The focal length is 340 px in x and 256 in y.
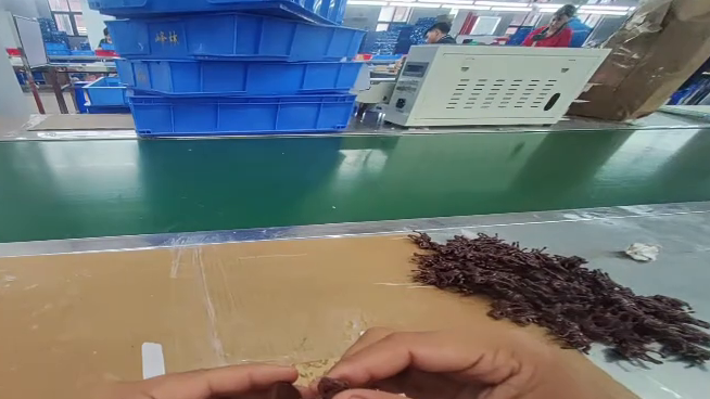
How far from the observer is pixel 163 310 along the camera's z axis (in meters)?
0.249

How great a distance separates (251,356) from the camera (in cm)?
22.9

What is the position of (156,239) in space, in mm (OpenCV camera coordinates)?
(-229, 54, 358)

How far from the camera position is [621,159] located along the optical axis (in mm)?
2111

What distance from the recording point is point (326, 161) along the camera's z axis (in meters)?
1.157

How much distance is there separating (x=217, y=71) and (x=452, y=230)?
2.219 ft

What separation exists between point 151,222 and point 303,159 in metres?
0.548

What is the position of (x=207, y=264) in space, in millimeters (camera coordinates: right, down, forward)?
(-150, 87, 330)

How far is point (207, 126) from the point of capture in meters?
0.894

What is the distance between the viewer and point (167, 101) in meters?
0.809

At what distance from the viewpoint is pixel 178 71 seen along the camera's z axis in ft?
2.465

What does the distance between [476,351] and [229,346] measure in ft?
0.593

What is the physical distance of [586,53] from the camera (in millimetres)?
1400

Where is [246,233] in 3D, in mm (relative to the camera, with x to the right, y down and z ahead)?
(-131, 52, 416)

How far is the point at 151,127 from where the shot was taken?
2.697 ft
